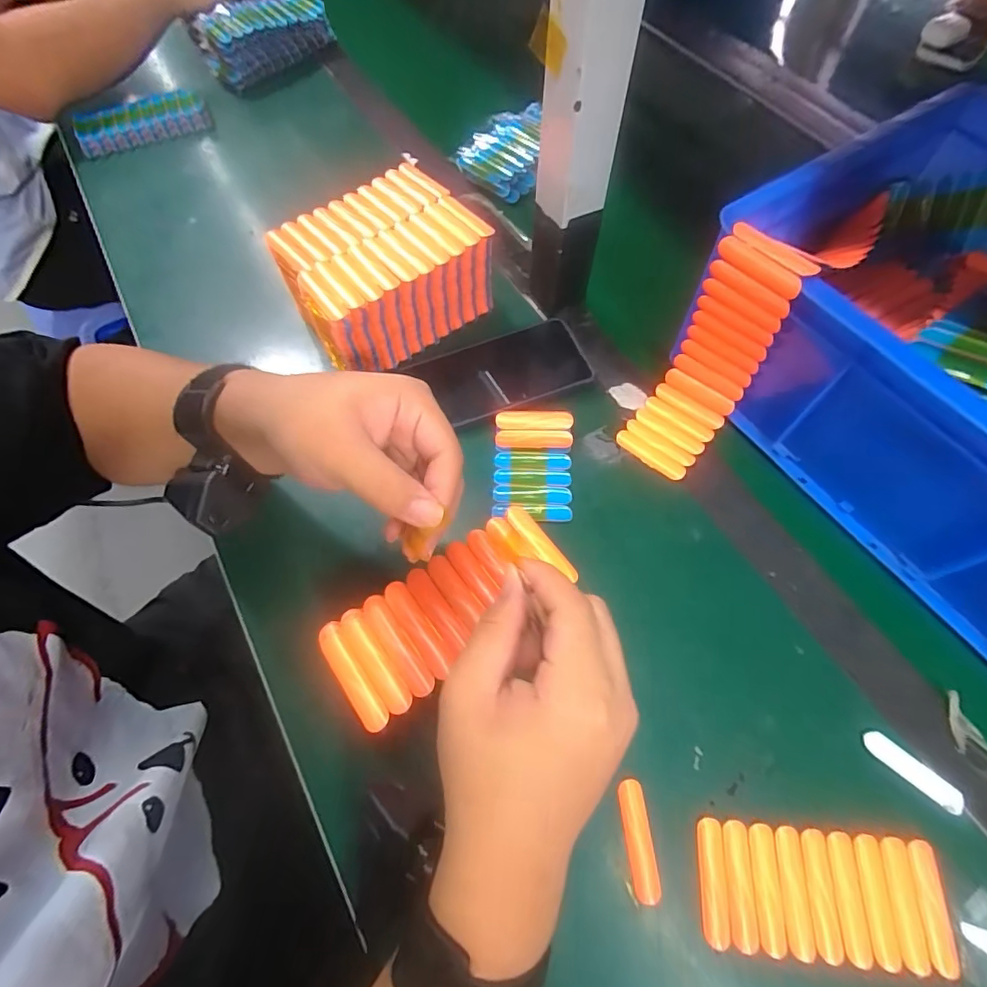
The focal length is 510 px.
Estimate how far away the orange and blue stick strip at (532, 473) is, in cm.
42.4
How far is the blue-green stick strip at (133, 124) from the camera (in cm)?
65.1
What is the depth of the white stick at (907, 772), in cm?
32.4
